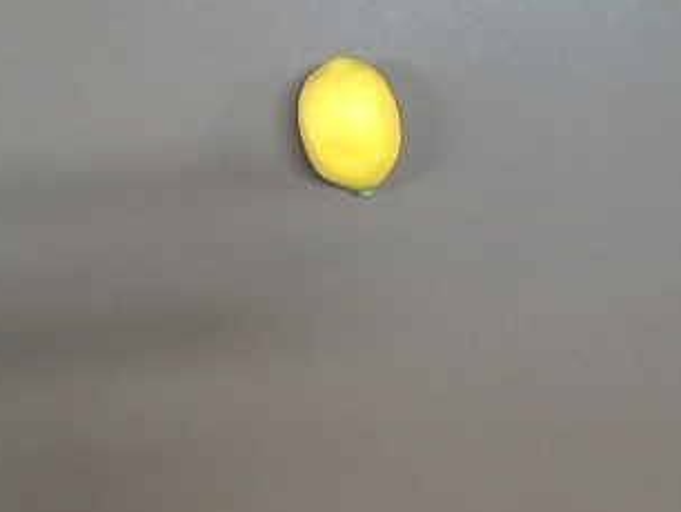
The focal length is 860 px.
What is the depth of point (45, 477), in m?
0.636
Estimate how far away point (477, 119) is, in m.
0.572
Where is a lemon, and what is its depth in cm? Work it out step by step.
Pixel: (352, 132)
Opposite edges: (333, 58), (367, 194)
Apparent size = sqrt((367 - 333)^2 + (194 - 58)^2) = 140 px
Actual size ≈ 8.9 cm
Distance = focal length * actual size / apparent size = 860 * 8.9 / 140 = 54.7 cm
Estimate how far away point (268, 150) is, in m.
0.580
